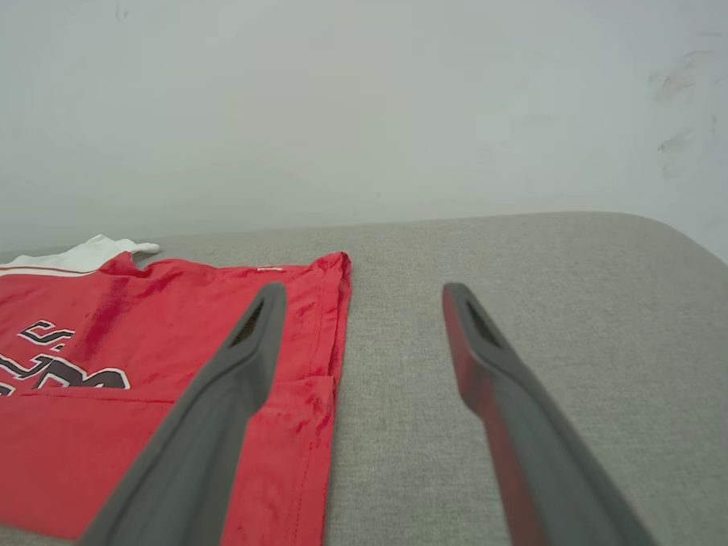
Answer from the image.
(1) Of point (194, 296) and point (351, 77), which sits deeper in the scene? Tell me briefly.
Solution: Point (351, 77), by depth.
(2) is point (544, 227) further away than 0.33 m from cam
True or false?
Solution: True.
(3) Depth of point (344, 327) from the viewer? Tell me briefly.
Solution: 0.30 m, roughly.
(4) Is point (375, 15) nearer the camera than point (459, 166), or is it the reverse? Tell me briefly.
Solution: Looks like point (375, 15).
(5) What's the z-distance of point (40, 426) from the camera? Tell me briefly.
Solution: Close to 0.25 m.
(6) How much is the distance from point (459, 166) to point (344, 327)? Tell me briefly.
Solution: Roughly 0.39 m in a straight line.
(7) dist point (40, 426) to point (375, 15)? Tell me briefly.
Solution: Roughly 0.54 m in a straight line.
